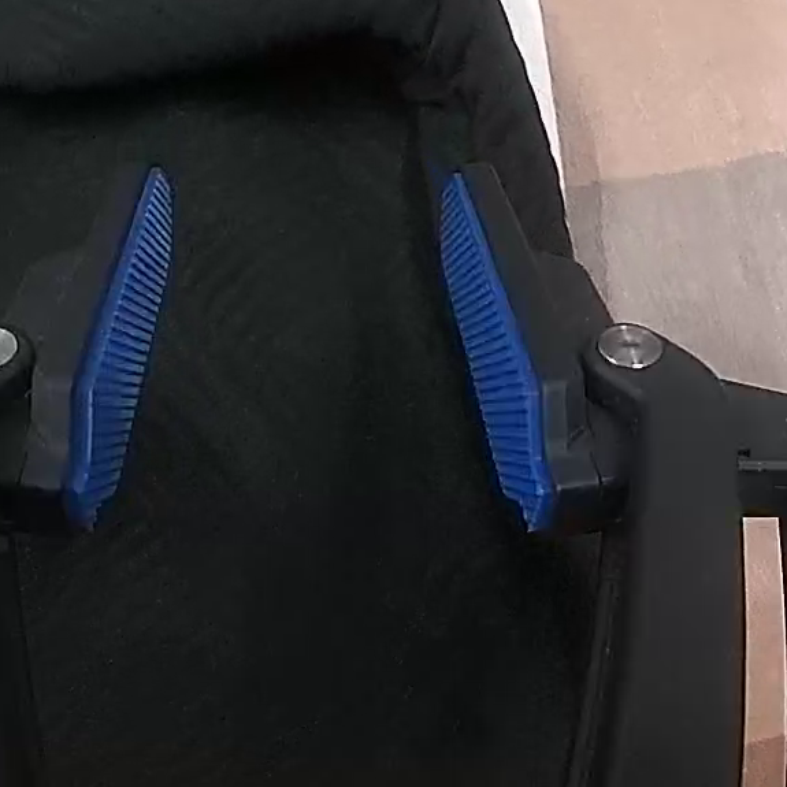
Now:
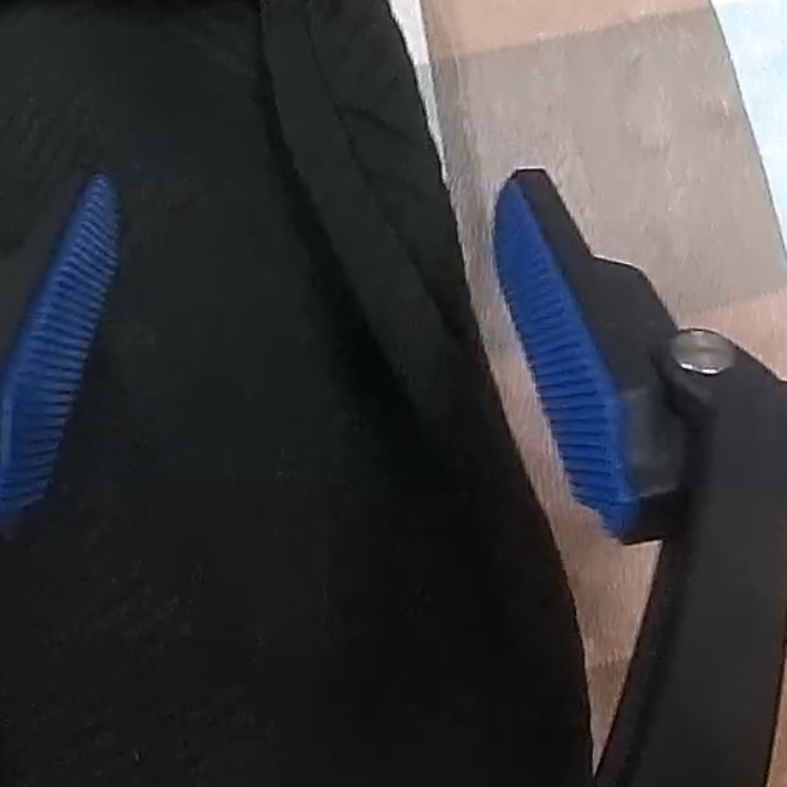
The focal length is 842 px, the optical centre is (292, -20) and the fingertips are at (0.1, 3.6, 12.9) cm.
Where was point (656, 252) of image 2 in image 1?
[767, 372]
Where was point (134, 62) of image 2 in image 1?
[284, 174]
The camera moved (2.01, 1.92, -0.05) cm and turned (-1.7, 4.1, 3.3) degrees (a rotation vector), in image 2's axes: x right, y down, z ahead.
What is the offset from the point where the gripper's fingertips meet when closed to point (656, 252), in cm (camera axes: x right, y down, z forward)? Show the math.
In image 1: (767, 372)
Lens distortion: too large to triangulate
Estimated depth ≈ 14.5 cm
Right of the camera ≈ 7.0 cm
Down from the camera ≈ 5.2 cm
From the fingertips = (right, down, depth) − fingertips = (7.0, 5.2, 14.5) − (0.1, 3.6, 12.9) = (6.9, 1.6, 1.6) cm
Between the fingers? no
